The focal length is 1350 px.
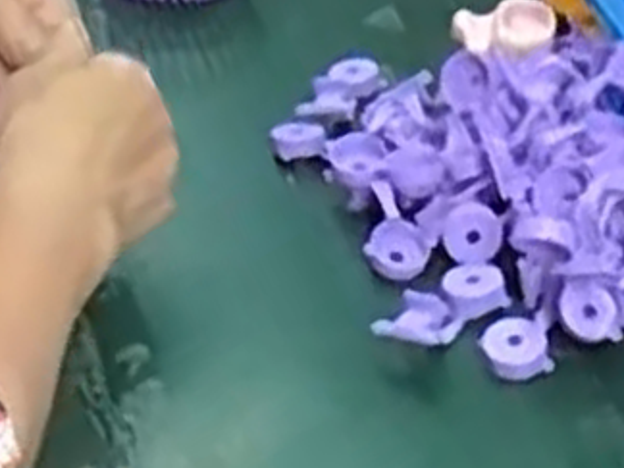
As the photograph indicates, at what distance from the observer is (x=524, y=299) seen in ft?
2.029

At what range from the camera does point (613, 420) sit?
56.7 centimetres

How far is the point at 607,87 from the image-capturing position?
2.219 feet

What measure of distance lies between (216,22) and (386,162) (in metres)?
0.212

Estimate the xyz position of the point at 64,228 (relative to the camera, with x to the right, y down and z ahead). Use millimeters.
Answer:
(-92, -2, 516)

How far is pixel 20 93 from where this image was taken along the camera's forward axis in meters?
0.554

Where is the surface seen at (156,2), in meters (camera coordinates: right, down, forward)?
(-0.093, -0.139, 0.836)

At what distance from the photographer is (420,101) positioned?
2.383 feet

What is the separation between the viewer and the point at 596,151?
2.068ft

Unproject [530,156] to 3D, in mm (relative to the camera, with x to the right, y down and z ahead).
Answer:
(105, -37, 648)

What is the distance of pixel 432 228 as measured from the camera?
0.645 m

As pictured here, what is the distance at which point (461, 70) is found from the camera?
679 mm

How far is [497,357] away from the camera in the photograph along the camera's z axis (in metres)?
0.590

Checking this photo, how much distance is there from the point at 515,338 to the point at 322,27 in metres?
0.313
